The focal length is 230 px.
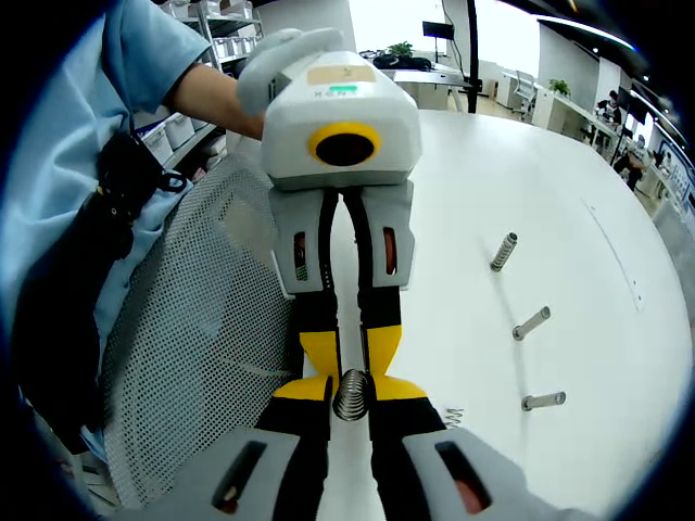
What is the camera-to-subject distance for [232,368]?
0.593ft

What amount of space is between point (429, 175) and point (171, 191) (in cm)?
38.0

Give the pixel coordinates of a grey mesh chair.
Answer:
[186,347]

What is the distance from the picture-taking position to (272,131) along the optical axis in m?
0.069

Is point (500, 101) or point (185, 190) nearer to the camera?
point (185, 190)

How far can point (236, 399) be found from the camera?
0.166m

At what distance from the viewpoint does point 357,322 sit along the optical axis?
23.1 centimetres

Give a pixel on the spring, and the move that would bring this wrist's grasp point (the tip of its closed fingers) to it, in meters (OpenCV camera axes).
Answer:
(350,396), offset (-0.005, 0.001, -0.025)

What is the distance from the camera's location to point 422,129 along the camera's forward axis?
480 mm

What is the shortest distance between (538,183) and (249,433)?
1.797ft

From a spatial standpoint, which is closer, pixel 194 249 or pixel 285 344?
pixel 194 249

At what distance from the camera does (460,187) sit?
335 mm

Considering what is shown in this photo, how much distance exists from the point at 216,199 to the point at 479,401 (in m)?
0.334

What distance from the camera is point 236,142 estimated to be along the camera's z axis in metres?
0.716

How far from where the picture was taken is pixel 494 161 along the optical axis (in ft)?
1.247

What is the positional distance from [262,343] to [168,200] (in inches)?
6.91

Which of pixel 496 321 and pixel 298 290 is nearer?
pixel 298 290

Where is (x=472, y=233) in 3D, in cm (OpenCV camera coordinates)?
(16.4, -4.8, 27.8)

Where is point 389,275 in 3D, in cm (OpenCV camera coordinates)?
(2.1, 0.3, 12.4)
